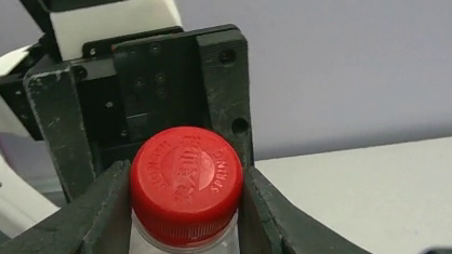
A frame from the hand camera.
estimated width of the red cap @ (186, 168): 30 mm.
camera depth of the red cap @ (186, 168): 131 mm.
